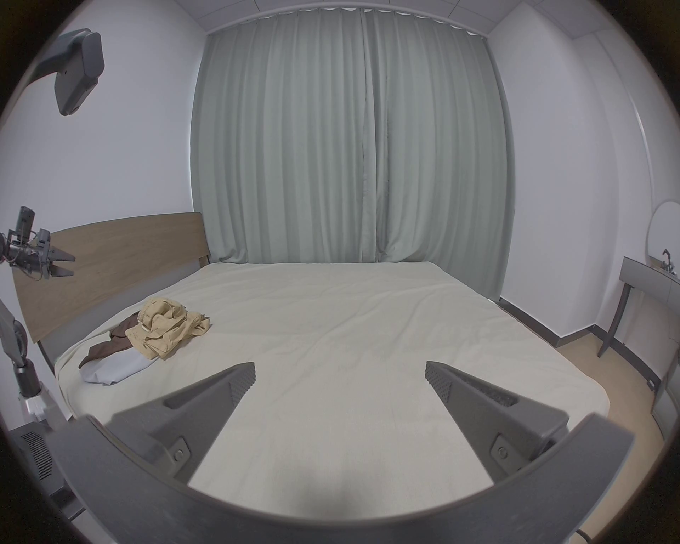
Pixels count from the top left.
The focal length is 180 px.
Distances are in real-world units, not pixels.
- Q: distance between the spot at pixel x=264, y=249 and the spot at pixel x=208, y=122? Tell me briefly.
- Around 1.24 m, point to point.
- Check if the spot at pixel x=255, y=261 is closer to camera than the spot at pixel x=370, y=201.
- No.
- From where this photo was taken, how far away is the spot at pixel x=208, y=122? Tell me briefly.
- Depth: 1.06 m.
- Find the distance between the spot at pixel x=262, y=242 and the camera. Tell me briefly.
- That's 1.48 m.
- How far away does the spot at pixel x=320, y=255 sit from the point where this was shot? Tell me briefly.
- Depth: 1.49 m.
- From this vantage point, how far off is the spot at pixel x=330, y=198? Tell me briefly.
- The camera is 1.34 m from the spot at pixel x=330, y=198.
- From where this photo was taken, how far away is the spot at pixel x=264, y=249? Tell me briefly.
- Estimated at 1.49 m.
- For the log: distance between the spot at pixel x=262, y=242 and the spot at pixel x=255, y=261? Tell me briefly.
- That's roughly 0.18 m.
